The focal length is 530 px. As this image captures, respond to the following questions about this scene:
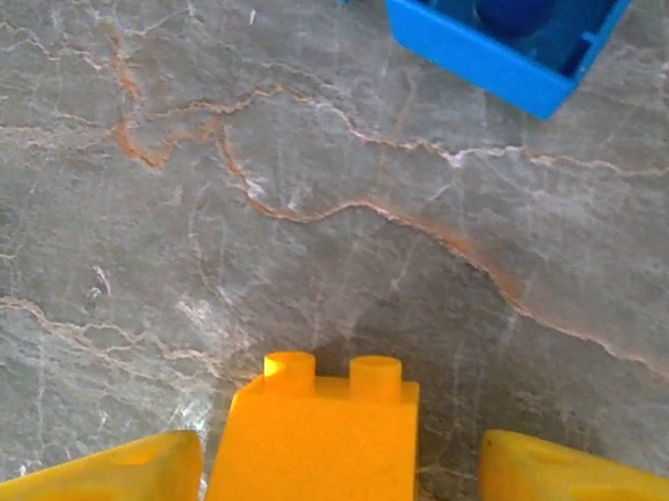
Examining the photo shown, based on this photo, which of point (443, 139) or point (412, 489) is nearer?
point (412, 489)

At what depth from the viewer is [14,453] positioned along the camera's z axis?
118 mm

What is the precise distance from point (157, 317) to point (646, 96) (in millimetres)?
103

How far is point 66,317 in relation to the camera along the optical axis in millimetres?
115

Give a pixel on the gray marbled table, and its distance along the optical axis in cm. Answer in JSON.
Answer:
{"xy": [105, 209], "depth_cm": 11.3}

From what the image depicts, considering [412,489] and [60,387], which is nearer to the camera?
[412,489]

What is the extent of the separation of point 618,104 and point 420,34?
0.038 m

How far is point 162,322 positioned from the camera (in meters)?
0.110

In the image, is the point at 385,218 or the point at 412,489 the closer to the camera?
the point at 412,489

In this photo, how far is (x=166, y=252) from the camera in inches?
4.34

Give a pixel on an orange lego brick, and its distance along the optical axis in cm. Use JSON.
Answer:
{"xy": [308, 492], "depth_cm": 7.8}

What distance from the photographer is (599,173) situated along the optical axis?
3.70 inches

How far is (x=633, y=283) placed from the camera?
9.3 cm

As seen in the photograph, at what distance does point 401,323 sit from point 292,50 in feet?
0.190

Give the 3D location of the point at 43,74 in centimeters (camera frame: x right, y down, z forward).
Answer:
(-6.4, -3.9, 11.6)

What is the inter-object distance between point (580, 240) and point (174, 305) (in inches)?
3.17

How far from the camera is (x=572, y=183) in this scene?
0.095m

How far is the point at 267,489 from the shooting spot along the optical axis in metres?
0.079

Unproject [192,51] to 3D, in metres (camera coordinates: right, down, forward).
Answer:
(-0.029, -0.041, 0.109)
